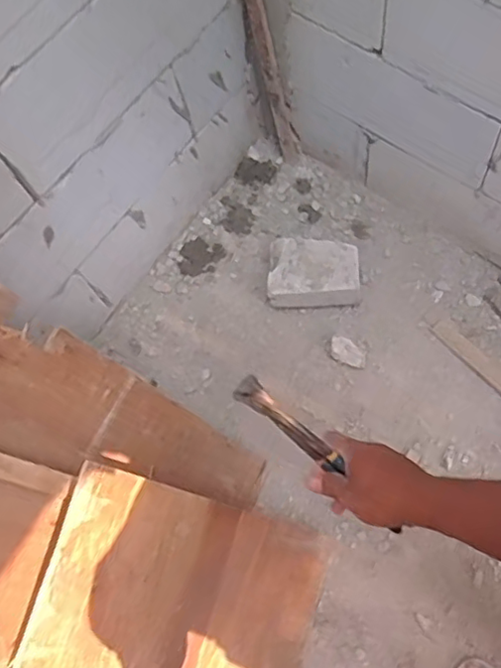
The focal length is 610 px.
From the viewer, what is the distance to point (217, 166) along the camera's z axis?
1.504 meters

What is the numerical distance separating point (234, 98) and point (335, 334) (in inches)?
22.45

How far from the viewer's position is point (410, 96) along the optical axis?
1.153m

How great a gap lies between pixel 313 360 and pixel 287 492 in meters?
0.295

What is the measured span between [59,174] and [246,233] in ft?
1.638

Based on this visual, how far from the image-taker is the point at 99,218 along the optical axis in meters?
1.265

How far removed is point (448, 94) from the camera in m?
1.087

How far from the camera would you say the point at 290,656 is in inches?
42.97

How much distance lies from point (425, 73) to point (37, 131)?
664 millimetres

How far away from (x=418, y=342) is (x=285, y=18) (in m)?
0.717

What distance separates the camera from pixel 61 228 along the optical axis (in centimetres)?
119.8

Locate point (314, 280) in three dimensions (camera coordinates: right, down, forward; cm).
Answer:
(14.4, -11.4, 131.5)

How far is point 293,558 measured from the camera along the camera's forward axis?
1.107 m

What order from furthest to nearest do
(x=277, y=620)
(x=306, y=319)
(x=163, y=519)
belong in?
(x=306, y=319) > (x=277, y=620) > (x=163, y=519)

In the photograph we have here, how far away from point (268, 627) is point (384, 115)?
1.010m

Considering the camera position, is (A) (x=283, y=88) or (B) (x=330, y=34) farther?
(A) (x=283, y=88)

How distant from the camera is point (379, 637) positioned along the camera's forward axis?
111.5 centimetres

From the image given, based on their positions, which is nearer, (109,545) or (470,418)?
(109,545)

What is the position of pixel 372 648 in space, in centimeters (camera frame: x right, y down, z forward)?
(23.1, 59.1, 111.2)

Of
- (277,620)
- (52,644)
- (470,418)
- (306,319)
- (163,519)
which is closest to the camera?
(52,644)

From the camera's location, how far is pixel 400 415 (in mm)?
1287

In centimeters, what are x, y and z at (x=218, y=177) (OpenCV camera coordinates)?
(-6.7, -37.8, 153.2)
